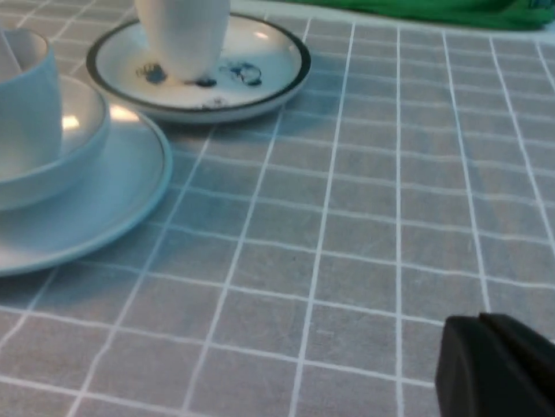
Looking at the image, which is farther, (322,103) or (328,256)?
(322,103)

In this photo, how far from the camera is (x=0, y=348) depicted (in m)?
0.263

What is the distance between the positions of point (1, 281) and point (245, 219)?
0.145m

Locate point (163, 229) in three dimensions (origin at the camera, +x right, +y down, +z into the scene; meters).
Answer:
(-0.072, 0.013, 0.334)

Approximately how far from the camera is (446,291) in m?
0.306

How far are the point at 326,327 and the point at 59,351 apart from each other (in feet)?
0.450

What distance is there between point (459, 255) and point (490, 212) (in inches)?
2.06

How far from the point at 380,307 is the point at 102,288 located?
156 mm

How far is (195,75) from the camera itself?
45.6 centimetres

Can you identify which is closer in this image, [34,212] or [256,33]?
[34,212]

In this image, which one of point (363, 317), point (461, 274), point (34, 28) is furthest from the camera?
point (34, 28)

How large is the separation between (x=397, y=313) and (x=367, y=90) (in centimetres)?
25.4

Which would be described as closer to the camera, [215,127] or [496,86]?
[215,127]

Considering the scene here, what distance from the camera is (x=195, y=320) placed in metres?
0.282

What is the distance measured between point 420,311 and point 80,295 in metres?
0.190

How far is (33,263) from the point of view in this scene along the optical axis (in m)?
0.280

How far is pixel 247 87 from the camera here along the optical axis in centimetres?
46.0

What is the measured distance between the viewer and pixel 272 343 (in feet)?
0.898

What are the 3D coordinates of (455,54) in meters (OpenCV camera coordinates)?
(0.184, -0.160, 0.545)

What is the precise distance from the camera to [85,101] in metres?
0.359

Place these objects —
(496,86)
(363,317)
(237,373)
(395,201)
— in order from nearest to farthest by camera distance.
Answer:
(237,373) → (363,317) → (395,201) → (496,86)

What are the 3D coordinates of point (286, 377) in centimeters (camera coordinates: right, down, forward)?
(0.4, 8.4, 25.9)

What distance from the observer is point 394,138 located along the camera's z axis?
16.69 inches
